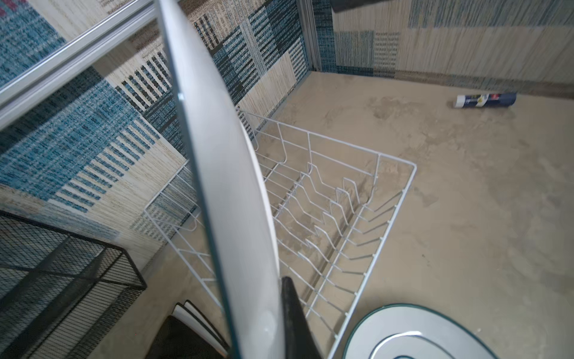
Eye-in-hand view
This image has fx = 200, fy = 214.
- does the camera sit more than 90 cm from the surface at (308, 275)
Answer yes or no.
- No
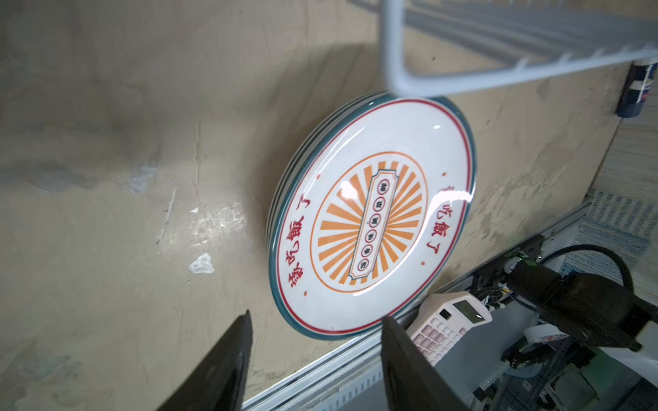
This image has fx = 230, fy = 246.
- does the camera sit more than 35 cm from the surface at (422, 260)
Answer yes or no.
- No
